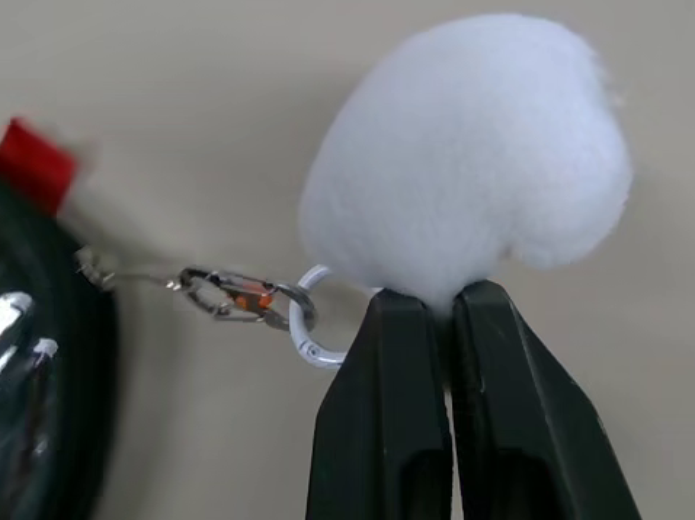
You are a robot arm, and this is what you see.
(1) In this picture, how far from the camera is pixel (499, 256)?
Solution: ~88 mm.
(2) Tell me how far into the scene pixel (426, 233) sits, measured from the camera.
Solution: ~86 mm.
(3) Which object has the greater depth, pixel (45, 475) or pixel (484, 28)?
Solution: Pixel (45, 475).
(4) Roughly how far is pixel (45, 475) from pixel (499, 256) in the actual scene?
Solution: ~119 mm.
(5) How far into the scene is pixel (2, 189), counting from the camera?
Solution: ~167 mm.
